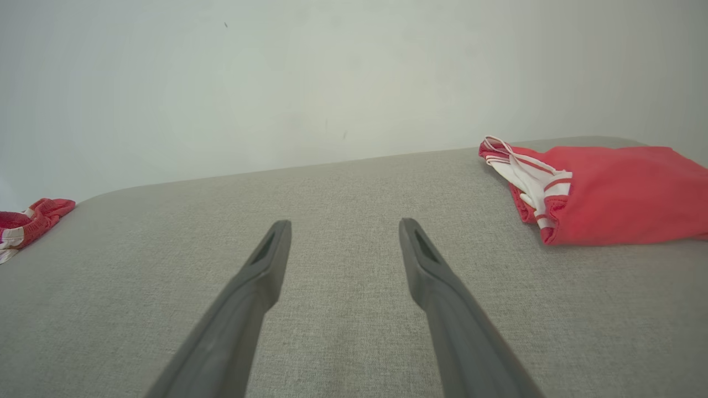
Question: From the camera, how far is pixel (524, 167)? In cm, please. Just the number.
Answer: 27.3

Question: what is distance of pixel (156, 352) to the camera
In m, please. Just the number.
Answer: 0.196

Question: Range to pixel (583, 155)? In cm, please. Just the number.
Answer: 26.3

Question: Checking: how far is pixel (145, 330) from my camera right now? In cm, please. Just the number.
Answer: 21.4

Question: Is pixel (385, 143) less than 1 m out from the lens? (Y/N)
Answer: Y.

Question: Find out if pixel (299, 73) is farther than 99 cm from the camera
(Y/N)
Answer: N.

